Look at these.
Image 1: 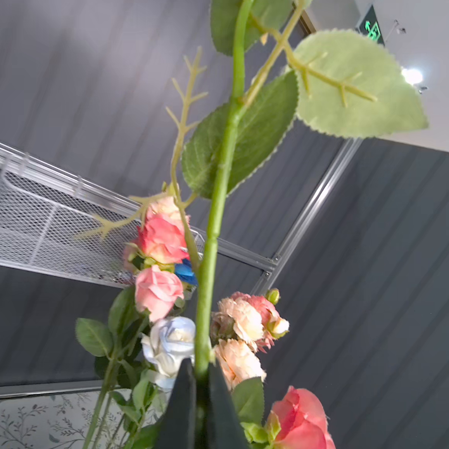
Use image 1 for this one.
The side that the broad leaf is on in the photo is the right.
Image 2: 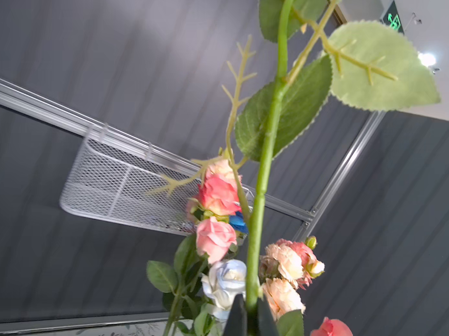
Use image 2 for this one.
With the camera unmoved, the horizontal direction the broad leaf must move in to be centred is left.
